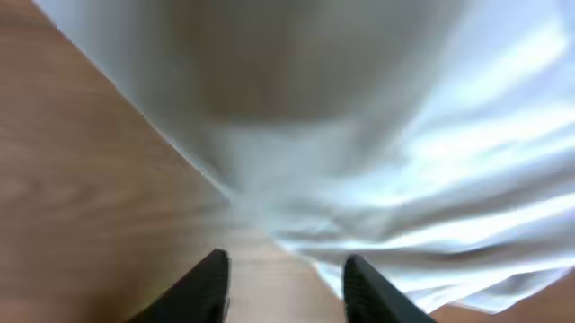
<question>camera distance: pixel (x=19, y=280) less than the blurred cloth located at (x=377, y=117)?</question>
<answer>No</answer>
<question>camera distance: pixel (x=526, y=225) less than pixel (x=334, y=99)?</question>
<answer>No</answer>
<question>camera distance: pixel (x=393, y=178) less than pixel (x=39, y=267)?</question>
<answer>Yes</answer>
